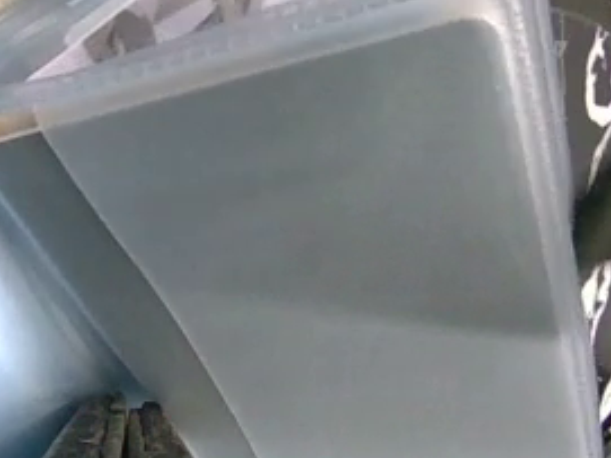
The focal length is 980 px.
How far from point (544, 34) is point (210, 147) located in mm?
35

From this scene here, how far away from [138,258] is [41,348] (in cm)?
2.0

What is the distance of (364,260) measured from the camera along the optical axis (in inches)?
4.52

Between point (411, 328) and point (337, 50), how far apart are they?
0.040 m

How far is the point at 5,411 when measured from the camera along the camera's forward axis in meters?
0.118

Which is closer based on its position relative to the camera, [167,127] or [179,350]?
[167,127]

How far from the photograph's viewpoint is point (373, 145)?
105 mm

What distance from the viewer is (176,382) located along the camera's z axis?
0.129 meters

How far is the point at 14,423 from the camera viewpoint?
11.9 centimetres

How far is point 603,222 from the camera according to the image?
0.388 ft

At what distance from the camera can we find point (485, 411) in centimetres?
13.4

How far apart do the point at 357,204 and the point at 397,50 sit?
0.019 meters

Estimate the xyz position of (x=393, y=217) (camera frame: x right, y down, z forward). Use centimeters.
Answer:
(0.9, -0.1, 11.1)

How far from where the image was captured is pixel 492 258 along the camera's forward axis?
0.379 ft

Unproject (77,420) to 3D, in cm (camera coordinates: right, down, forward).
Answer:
(-3.0, 2.5, 12.5)

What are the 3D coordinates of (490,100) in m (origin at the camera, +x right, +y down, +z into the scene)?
(0.018, -0.012, 0.102)

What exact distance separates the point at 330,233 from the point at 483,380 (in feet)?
0.107

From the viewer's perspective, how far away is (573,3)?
8.96 inches

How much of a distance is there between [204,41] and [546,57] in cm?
3.4
